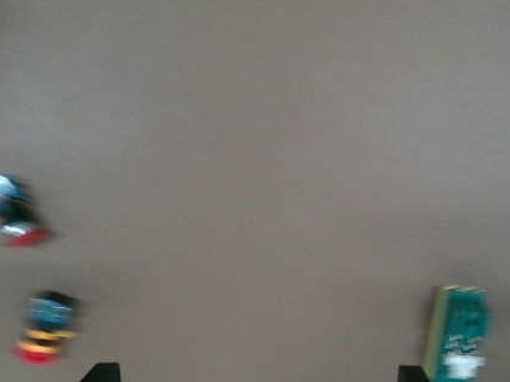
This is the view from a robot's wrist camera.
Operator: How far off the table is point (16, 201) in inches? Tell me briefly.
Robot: It's 0.6 in up.
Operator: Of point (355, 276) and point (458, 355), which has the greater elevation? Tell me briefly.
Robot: It's point (458, 355).
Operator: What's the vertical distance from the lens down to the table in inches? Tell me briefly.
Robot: The camera is at 21.4 in.
